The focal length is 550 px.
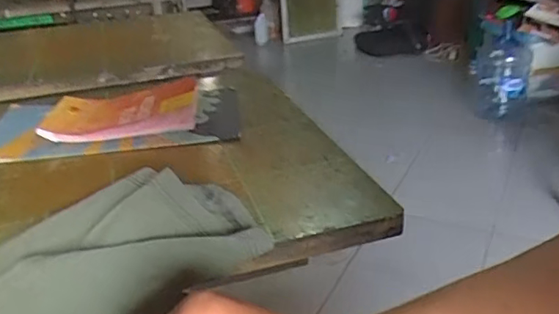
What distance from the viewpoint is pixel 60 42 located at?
3.761 feet

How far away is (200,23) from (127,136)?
1.018 m

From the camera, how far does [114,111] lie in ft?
1.911

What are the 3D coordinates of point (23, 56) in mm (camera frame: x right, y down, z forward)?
(-554, -218, 1185)

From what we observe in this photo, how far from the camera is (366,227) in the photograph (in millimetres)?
384

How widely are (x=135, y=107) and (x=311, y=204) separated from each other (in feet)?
0.844

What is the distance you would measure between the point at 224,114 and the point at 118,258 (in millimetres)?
273

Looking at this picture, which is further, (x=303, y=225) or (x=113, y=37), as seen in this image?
(x=113, y=37)

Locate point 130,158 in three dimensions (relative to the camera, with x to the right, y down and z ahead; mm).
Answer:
(-137, 2, 501)

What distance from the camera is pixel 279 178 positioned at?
0.445m

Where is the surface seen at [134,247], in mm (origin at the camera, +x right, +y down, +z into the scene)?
(-87, 55, 330)

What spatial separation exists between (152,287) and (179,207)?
6.9cm

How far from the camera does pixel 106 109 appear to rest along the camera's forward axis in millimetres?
587

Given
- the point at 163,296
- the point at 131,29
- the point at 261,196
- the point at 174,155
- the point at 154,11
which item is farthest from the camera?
the point at 154,11

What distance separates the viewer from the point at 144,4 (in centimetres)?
143.0

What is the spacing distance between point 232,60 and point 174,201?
1.582 feet

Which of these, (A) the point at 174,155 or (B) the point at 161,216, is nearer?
(B) the point at 161,216

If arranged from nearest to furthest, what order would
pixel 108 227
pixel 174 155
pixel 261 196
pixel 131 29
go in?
pixel 108 227 < pixel 261 196 < pixel 174 155 < pixel 131 29

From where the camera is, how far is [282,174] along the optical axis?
0.450 meters

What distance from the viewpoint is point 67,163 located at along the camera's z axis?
1.641 feet

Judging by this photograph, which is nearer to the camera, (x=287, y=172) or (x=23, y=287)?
(x=23, y=287)

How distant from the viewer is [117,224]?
1.175 ft

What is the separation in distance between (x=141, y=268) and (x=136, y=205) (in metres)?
0.059
